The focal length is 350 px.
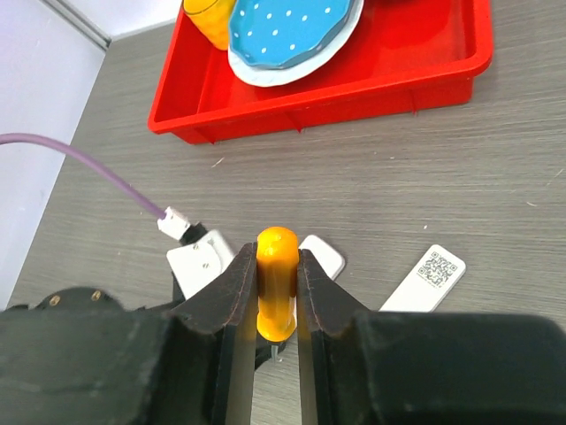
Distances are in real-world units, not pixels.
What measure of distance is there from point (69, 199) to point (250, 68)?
447 mm

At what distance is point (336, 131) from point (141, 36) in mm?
553

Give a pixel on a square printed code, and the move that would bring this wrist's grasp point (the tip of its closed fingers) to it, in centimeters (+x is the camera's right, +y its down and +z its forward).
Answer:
(426, 276), offset (13.5, 4.2, 17.2)

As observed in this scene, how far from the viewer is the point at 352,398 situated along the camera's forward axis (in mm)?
42

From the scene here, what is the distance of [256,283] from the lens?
4.68 inches

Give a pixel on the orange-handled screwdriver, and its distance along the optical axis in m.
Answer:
(277, 301), 0.134 m

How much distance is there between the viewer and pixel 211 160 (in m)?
0.52

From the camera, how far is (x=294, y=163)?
45.6cm

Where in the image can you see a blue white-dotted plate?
(292,30)

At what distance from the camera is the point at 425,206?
363 millimetres

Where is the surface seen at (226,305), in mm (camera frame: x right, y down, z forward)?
(-14, 22, 83)

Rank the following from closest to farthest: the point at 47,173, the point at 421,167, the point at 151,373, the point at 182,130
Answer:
the point at 151,373 → the point at 421,167 → the point at 182,130 → the point at 47,173

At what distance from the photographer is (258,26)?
1.629 feet

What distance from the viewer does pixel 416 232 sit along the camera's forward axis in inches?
14.11

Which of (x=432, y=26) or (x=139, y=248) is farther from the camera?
(x=139, y=248)

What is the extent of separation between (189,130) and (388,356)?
499 millimetres

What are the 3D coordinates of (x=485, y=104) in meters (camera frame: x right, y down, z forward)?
(0.216, -0.115, 0.368)

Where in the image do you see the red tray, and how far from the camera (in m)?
(337, 102), 0.374 m

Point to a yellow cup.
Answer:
(208, 18)

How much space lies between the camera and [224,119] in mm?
435

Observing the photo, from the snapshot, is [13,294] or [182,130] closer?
[182,130]

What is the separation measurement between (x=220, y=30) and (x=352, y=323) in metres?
0.59
